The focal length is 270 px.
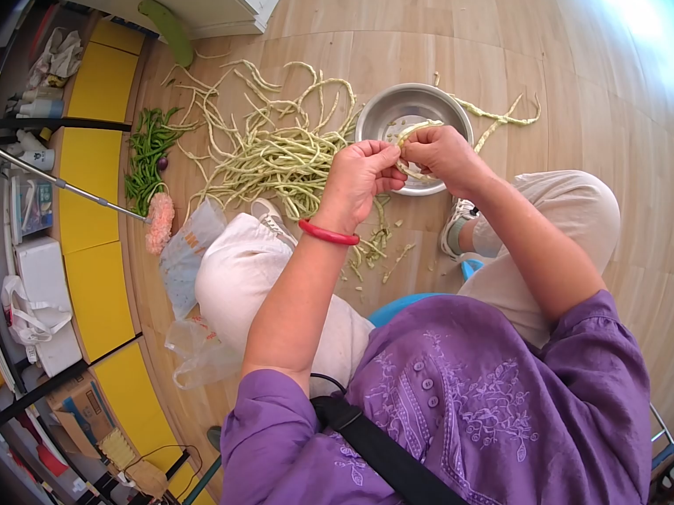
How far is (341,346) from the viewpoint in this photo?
39.3cm

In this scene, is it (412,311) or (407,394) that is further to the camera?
(412,311)

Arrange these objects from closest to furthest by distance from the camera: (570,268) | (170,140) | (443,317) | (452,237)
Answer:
(570,268) < (443,317) < (452,237) < (170,140)

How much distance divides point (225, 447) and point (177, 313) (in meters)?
0.771

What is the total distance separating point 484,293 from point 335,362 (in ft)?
0.828

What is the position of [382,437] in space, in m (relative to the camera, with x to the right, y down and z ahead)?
(0.040, 0.172, 0.207)

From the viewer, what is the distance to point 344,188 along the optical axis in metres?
0.285

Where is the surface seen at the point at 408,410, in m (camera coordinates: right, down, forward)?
(0.066, 0.150, 0.219)

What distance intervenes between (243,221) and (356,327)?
0.301 meters

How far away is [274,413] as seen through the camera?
222mm

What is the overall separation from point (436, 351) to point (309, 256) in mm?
189

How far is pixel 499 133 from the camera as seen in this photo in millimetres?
594

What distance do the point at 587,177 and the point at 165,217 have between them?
43.25 inches

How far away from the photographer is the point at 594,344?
161 mm

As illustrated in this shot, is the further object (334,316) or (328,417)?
(334,316)

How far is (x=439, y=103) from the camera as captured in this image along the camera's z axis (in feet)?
1.900

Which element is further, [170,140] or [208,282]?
[170,140]

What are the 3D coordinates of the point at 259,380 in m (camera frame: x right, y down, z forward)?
(-0.086, 0.140, 0.265)

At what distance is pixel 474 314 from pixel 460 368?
0.305 feet

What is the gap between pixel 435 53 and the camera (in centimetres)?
58.4

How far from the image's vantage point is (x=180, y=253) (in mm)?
811

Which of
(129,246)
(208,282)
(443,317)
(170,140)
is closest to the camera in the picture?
(208,282)

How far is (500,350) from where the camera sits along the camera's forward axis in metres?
0.246
